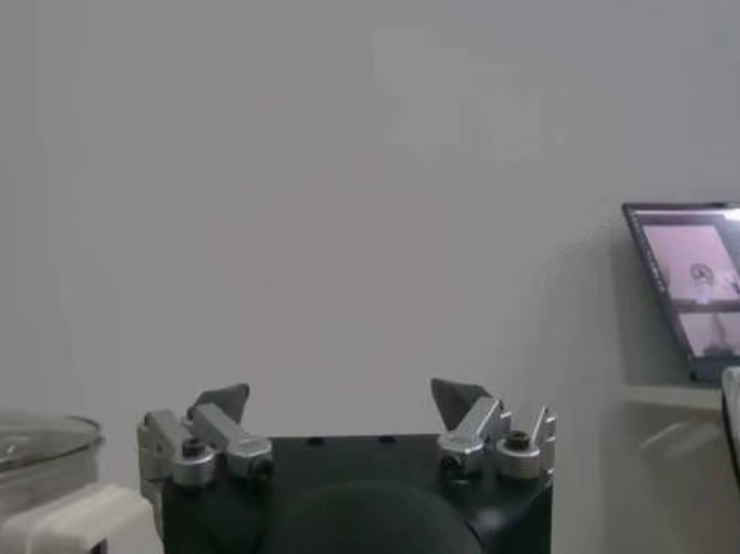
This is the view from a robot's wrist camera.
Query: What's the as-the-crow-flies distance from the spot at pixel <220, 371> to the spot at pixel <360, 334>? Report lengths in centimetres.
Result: 18.2cm
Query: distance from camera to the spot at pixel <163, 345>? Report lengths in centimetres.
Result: 60.0cm
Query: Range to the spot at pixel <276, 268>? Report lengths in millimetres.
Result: 630mm
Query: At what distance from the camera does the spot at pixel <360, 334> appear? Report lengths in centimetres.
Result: 63.2cm
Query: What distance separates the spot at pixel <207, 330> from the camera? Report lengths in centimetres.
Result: 61.4cm
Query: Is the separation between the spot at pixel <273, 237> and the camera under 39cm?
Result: no
